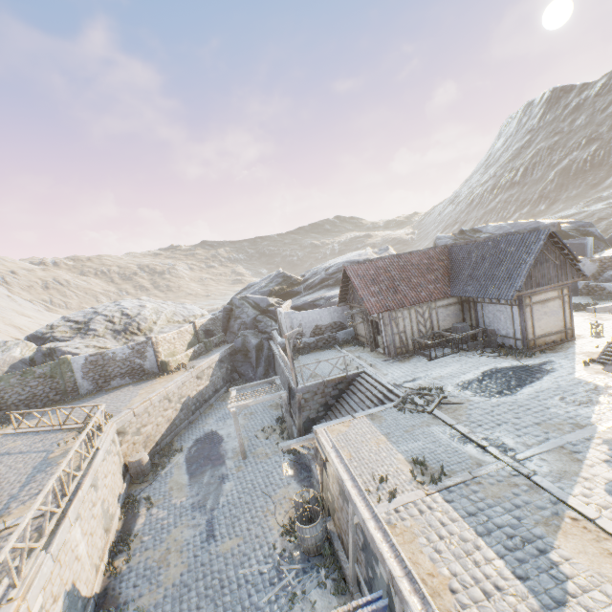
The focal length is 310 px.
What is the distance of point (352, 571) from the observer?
8.78 metres

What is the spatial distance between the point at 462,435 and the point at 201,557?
10.2 m

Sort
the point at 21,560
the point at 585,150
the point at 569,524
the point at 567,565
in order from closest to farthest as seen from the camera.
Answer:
the point at 567,565
the point at 569,524
the point at 21,560
the point at 585,150

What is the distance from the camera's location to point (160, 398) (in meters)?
20.1

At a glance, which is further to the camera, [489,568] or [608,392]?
[608,392]

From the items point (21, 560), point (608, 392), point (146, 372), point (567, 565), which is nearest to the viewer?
point (567, 565)

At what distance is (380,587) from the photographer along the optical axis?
7250 mm

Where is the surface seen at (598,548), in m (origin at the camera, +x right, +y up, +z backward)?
(5.56, -4.61, -5.82)

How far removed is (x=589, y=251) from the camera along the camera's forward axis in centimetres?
2744

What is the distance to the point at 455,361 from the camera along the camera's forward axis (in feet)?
52.6

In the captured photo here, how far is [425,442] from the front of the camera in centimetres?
1000

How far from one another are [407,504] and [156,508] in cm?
1232

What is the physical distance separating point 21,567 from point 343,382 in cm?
1351

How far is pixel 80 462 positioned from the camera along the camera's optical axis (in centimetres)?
1211

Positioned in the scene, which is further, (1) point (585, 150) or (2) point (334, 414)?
(1) point (585, 150)

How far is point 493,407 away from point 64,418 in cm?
2337

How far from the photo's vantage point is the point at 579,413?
990 centimetres

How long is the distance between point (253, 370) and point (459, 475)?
2301cm

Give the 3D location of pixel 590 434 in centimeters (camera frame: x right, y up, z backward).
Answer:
(823, -372, -885)

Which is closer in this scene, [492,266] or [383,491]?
[383,491]

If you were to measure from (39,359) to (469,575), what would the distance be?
30.9 m

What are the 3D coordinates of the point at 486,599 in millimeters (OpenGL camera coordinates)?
(3155, -5130, -5355)

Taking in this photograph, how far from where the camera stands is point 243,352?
99.1 feet
